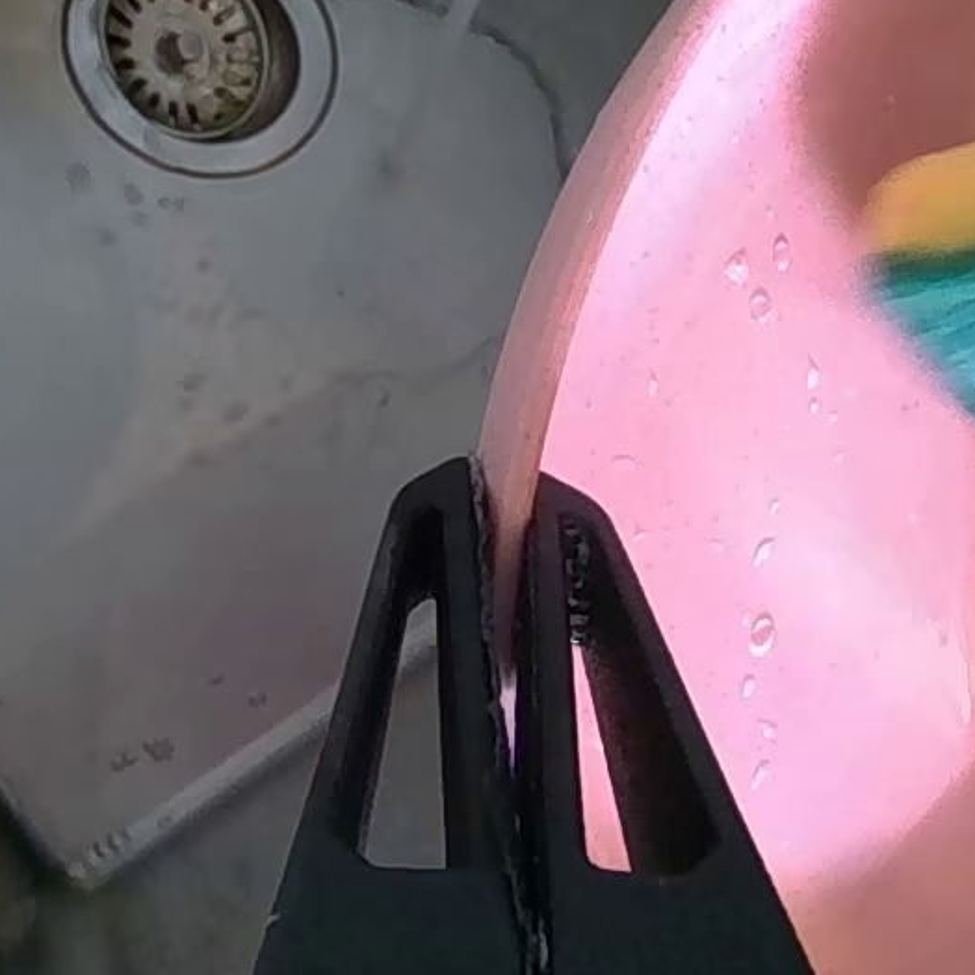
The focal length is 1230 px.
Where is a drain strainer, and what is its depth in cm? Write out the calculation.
Position in the image: (201, 54)
Opposite edges: (65, 45), (333, 45)
Apparent size = 333 - 65 = 268 px
Actual size ≈ 11.8 cm
Depth = focal length · actual size / apparent size = 1230 · 11.8 / 268 = 54.2 cm
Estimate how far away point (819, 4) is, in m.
0.149
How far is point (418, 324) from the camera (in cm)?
54.7
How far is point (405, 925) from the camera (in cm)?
8.2
